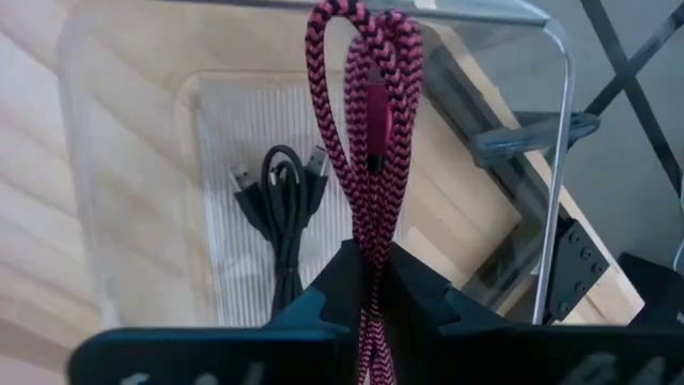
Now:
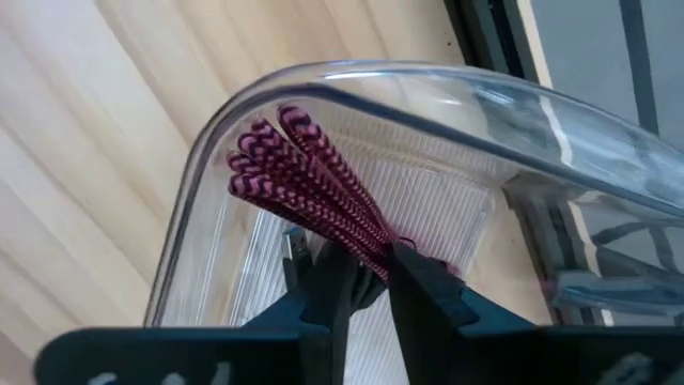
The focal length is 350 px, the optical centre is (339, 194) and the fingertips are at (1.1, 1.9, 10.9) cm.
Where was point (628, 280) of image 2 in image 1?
[540, 123]
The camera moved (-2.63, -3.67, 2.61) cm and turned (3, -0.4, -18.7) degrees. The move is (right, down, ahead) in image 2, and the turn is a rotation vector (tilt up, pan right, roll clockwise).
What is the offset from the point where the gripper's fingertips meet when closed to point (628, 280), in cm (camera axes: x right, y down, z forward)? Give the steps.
Same point in image 1: (540, 123)
Lens distortion: small
Without the rotation = (540, 123) rotated by (-3, 0.4, 18.7) degrees = (552, 210)
Shift in x = 552 - 628 = -76 px
Pixels from centre = 552 - 339 = 213 px
Depth = (focal length * move right - pixels from centre * move ahead) / shift = (350 * (-2.63) - 213 * 2.61) / (-76) = (-920.5 - 555.93) / (-76) = -1476.43 / (-76) = 19.4 cm
Right of the camera ~ 16.3 cm
Down from the camera ~ 4.9 cm
From the fingertips = (right, down, depth) - fingertips = (16.3, 4.9, 19.4) - (1.1, 1.9, 10.9) = (15.2, 3.0, 8.5) cm
Between the fingers? no
